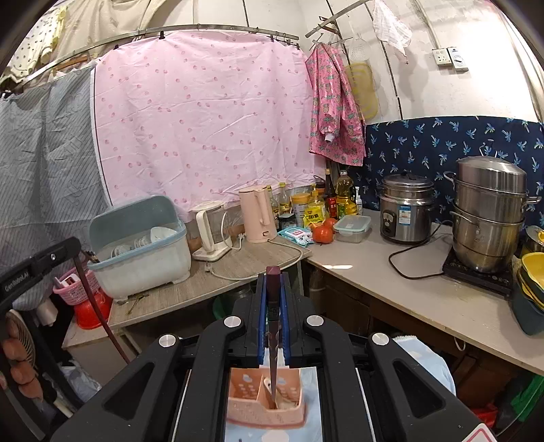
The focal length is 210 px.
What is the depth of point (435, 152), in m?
0.703
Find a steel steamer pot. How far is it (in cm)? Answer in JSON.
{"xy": [407, 198], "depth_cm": 68.1}
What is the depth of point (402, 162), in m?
0.891
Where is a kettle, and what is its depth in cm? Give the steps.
Location: (257, 214)
Endpoints: (242, 216), (272, 211)
Apparent span = √((272 − 242)² + (216 − 211)²) = 30 px
Physical span ≈ 14.0 cm
Depth = focal length × physical span ÷ apparent span = 210 × 14.0 ÷ 30 = 98.0 cm
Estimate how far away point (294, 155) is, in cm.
116.7
